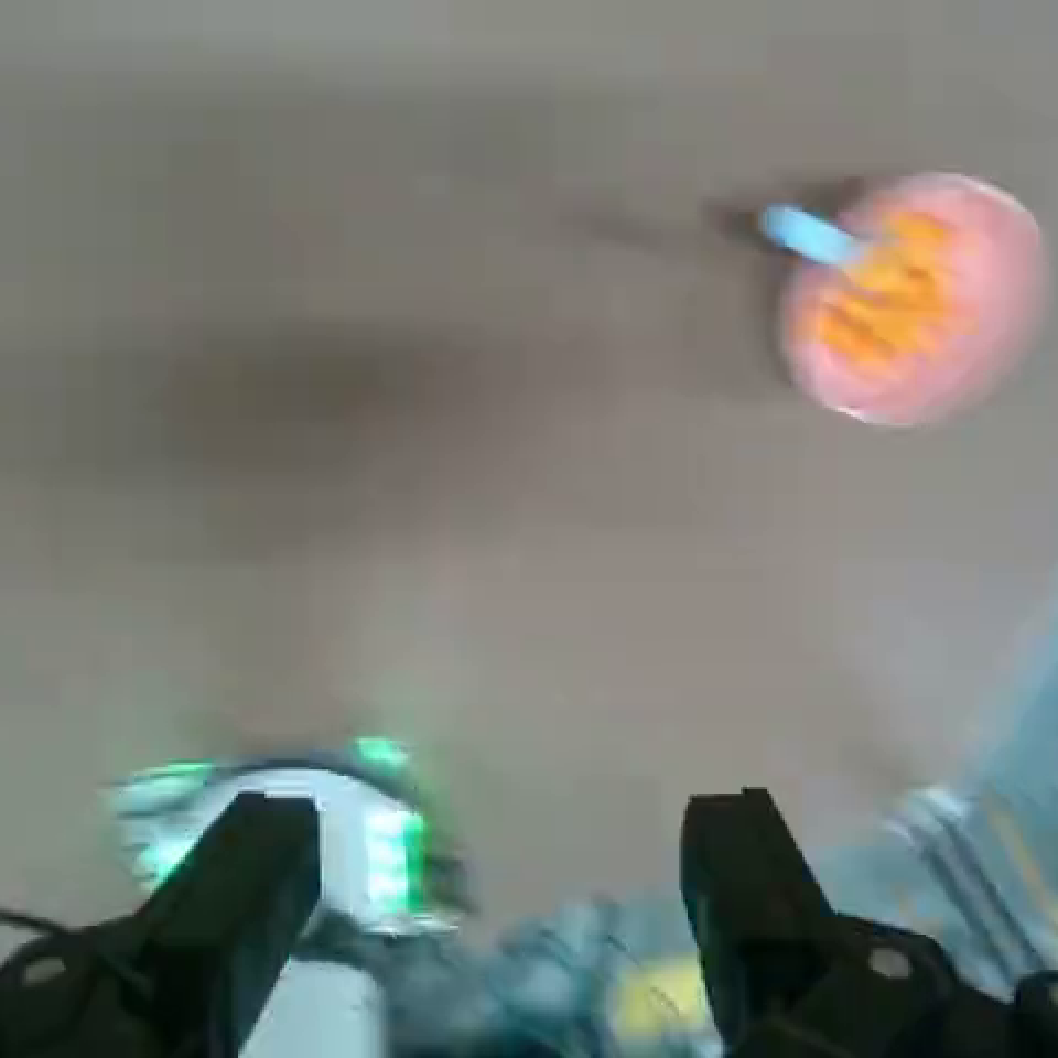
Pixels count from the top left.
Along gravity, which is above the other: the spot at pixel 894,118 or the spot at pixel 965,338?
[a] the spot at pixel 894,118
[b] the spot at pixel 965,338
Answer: [b] the spot at pixel 965,338
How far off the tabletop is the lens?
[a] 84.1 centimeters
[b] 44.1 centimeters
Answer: [b] 44.1 centimeters
